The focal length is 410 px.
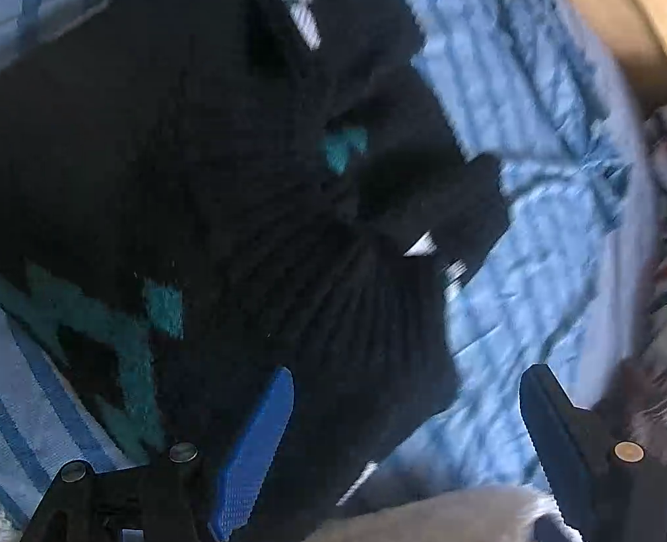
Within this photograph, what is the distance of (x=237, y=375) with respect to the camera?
0.158 m

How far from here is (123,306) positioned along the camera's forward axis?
0.149 metres

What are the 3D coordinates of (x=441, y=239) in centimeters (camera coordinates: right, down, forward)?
(7.4, -2.2, 27.1)

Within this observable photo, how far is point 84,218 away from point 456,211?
0.234 meters

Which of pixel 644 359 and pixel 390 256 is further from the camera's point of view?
pixel 644 359

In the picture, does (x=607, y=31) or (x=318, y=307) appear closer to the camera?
(x=318, y=307)

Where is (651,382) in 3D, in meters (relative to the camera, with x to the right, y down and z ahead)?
(0.528, 0.202, 0.512)

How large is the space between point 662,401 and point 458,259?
1.775ft

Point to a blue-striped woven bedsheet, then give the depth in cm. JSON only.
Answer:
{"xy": [516, 63], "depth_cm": 37.0}

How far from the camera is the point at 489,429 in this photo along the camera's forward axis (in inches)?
12.93

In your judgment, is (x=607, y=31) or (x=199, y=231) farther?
(x=607, y=31)

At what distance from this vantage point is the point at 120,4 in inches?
5.21

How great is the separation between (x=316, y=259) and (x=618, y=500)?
0.142 m

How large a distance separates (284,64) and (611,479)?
19.7cm

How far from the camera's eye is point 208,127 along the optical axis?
160 mm

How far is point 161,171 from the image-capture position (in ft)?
0.496

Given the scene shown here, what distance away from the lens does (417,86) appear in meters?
0.270

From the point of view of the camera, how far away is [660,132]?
56.2 cm
